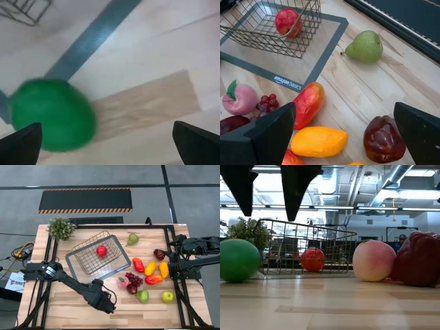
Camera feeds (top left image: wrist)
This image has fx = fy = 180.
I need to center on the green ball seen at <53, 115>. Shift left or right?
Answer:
left
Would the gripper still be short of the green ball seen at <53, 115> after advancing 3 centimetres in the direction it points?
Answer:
yes
